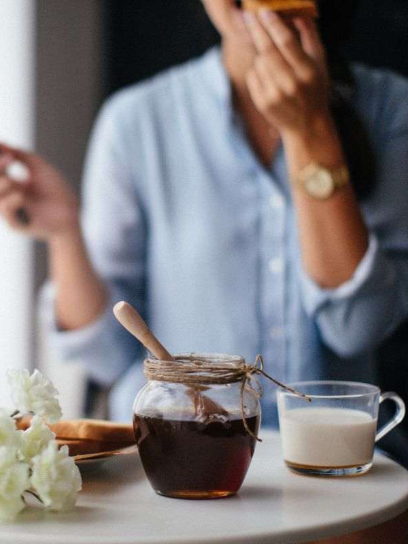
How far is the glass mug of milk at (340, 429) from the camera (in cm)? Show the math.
Endpoints: (278, 415), (405, 415)
True size ≈ 11.1 cm
Size in pixels = 405 − 278 = 127 px
Focal length ≈ 840 px
Depth = focal length × true size / size in pixels = 840 × 11.1 / 127 = 73.4 cm
